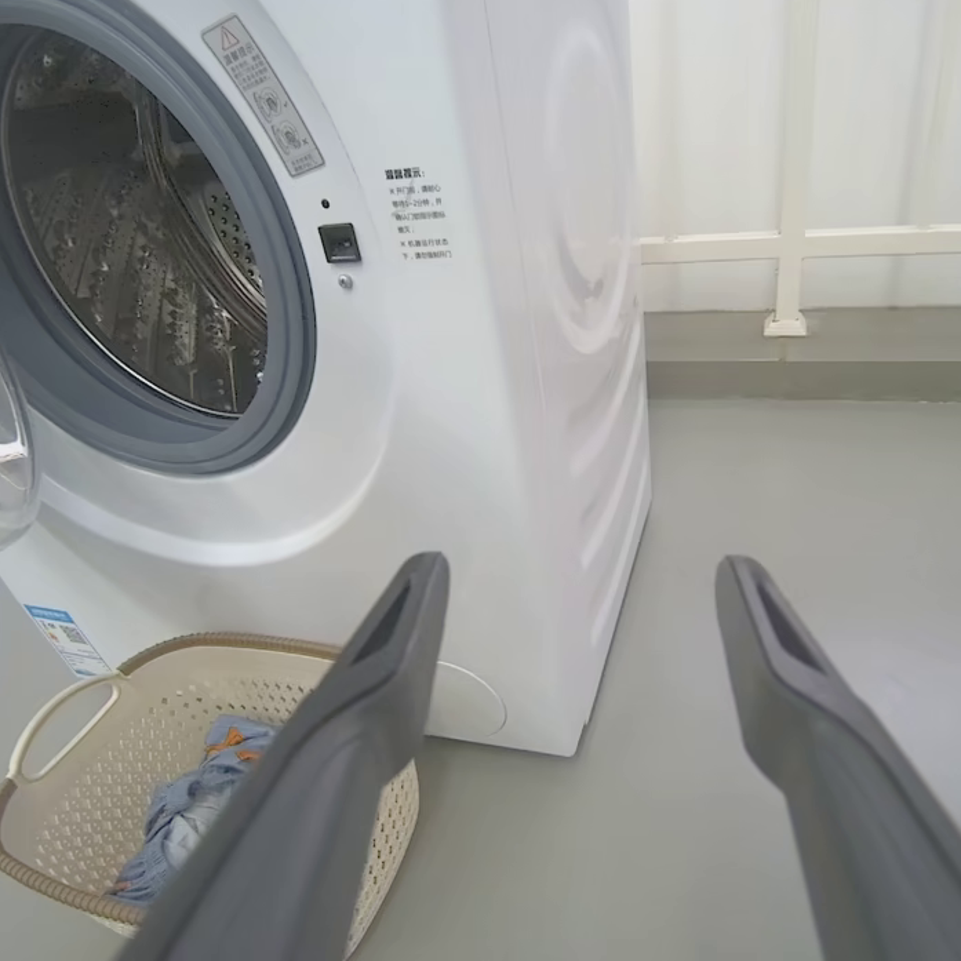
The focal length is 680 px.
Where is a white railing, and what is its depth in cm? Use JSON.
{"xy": [792, 246], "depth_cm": 116.0}
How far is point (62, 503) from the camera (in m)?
0.59
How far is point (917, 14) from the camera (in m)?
0.98
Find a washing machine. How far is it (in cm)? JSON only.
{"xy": [265, 173], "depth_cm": 38.7}
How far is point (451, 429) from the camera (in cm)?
42.8
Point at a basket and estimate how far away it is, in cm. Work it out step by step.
Pixel: (62, 821)
Edge pixels: (35, 890), (224, 634)
Apparent size = √((224 - 35)² + (890 - 634)²) = 318 px
True size ≈ 23.7 cm
Depth = focal length × true size / apparent size = 680 × 23.7 / 318 = 50.7 cm
